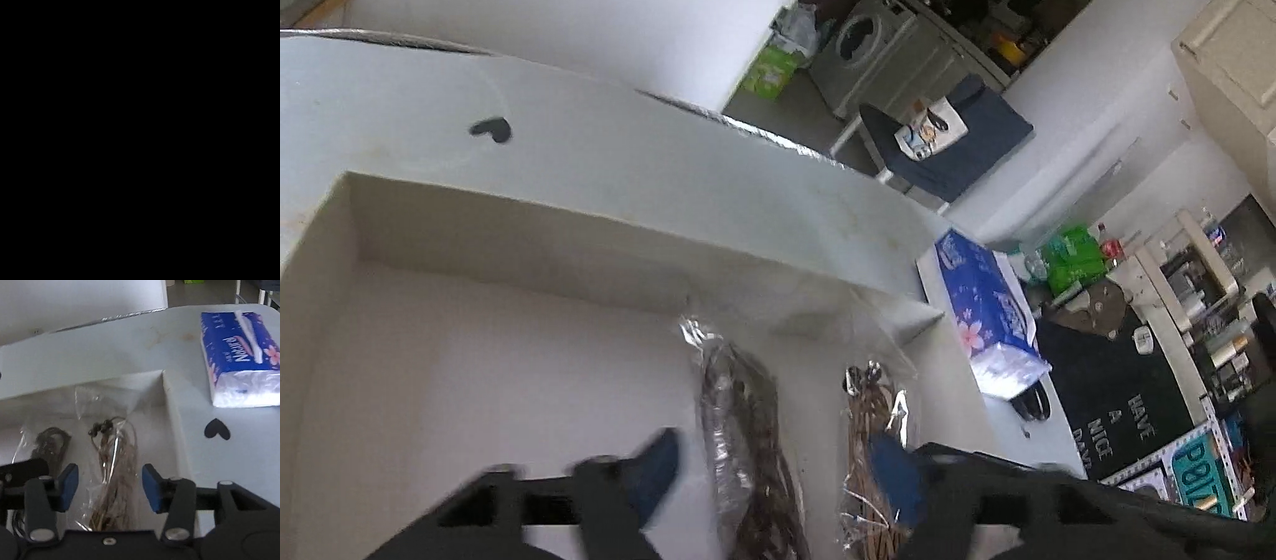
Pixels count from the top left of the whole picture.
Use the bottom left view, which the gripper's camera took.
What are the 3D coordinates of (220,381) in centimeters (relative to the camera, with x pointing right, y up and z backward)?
(7.8, 3.6, -21.2)

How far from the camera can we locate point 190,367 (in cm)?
28.4

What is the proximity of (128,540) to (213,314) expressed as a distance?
27.5 centimetres

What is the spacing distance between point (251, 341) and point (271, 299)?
1874 mm

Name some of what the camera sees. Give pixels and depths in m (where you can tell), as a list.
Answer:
- blue tissue pack (243, 357): 0.201 m
- dark bag (51, 444): 0.226 m
- box (172, 420)

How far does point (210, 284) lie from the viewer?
6.382ft

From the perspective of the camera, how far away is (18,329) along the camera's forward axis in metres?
1.14

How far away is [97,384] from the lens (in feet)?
0.74

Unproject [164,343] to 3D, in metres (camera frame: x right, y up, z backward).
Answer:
(0.037, 0.109, -0.318)

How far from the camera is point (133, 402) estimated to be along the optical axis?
9.50 inches

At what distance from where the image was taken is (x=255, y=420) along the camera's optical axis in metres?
0.23

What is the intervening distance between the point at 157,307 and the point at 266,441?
45.18 inches

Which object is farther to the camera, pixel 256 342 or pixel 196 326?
pixel 196 326

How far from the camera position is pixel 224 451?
0.21 m

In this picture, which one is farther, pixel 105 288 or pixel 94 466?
pixel 105 288

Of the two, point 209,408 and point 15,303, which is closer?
point 209,408

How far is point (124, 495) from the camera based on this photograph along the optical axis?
194 millimetres

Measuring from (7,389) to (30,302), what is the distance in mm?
986
